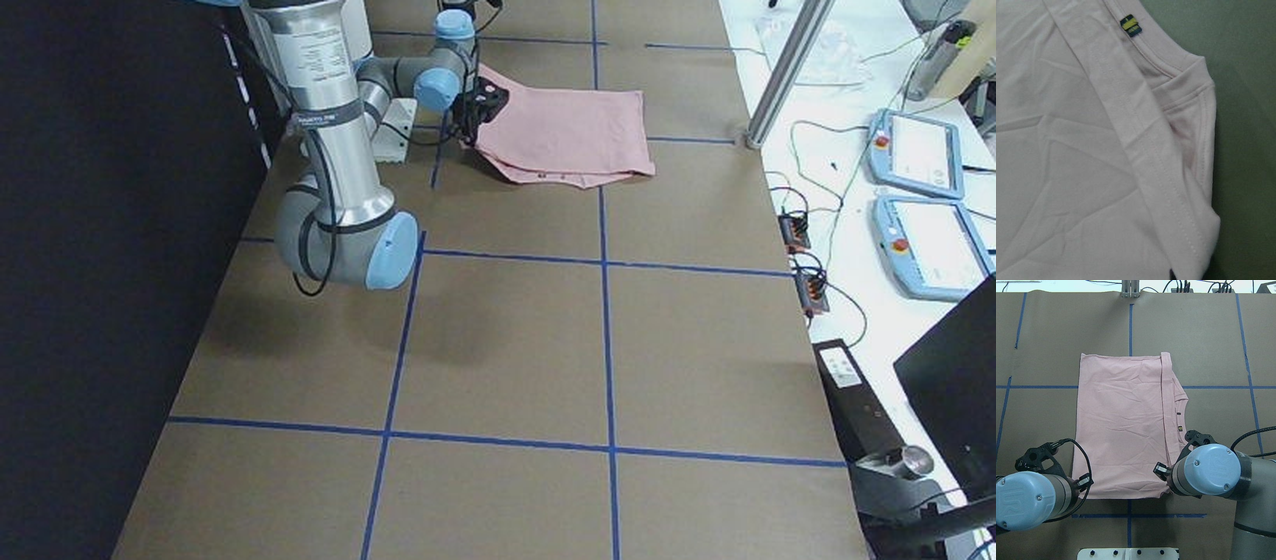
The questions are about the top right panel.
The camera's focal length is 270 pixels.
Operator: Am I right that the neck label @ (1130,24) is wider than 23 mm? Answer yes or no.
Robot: no
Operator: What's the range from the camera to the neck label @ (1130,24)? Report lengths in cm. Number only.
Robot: 21.3
